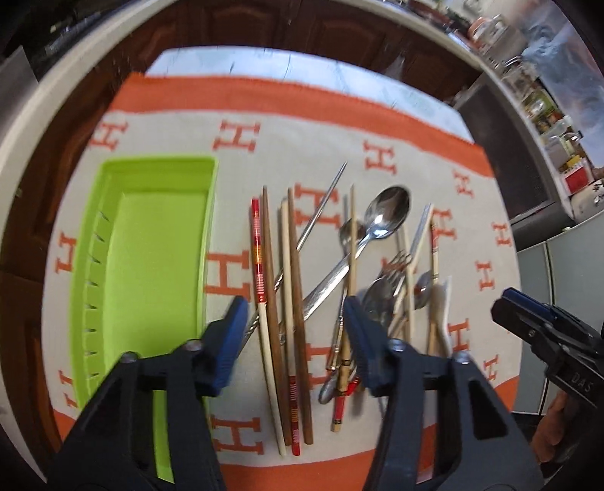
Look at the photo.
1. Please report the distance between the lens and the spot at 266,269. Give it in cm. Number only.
19.9
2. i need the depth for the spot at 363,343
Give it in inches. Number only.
3.1
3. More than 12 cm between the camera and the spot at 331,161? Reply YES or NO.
YES.
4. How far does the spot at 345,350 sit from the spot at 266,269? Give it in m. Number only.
0.101
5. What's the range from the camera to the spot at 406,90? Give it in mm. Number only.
376
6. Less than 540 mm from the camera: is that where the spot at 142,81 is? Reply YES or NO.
YES.
